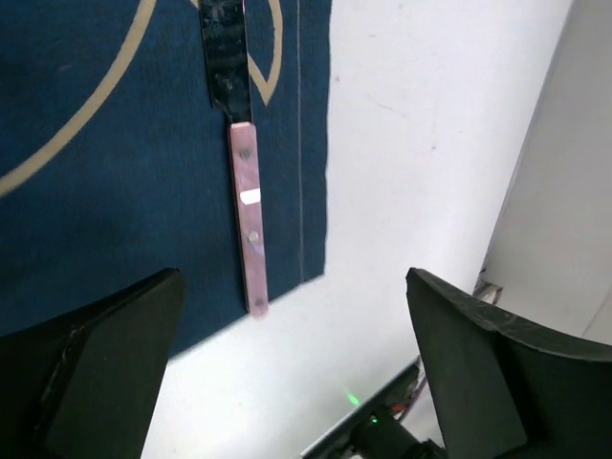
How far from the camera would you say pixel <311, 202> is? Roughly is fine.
Around 0.22 m
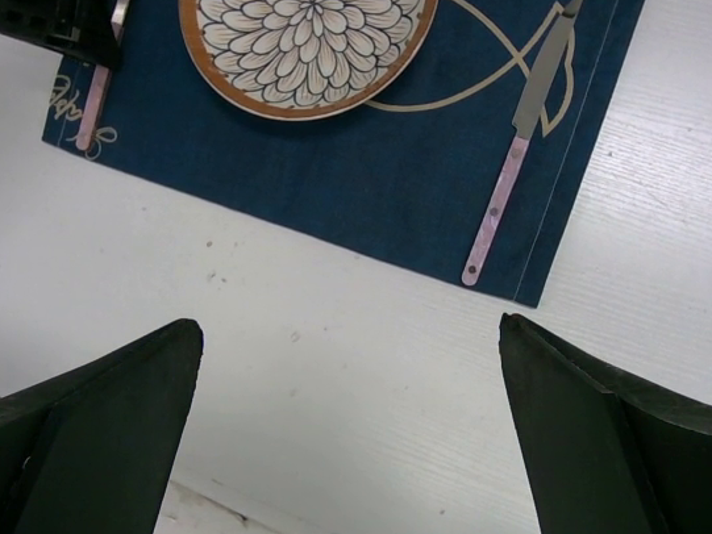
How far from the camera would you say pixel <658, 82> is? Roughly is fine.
Around 0.36 m
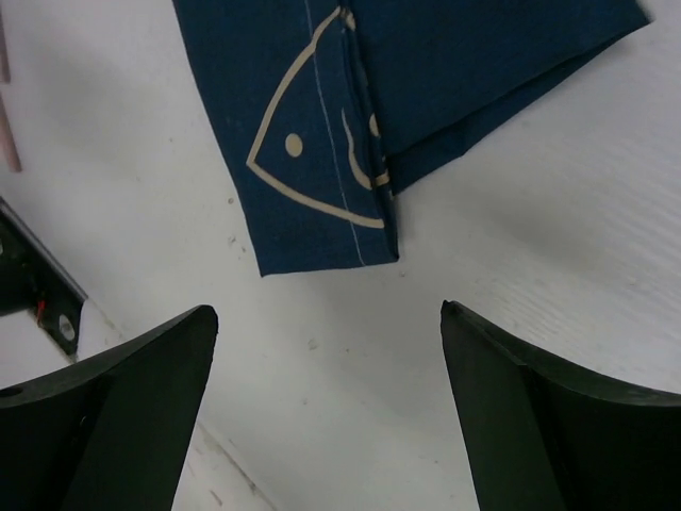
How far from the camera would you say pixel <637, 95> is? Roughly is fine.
Around 0.14 m
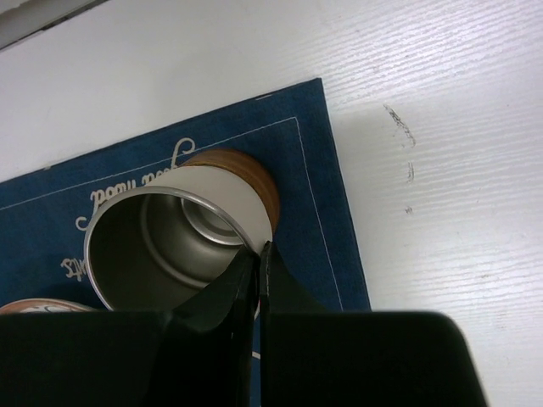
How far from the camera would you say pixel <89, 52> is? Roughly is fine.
Around 0.22 m
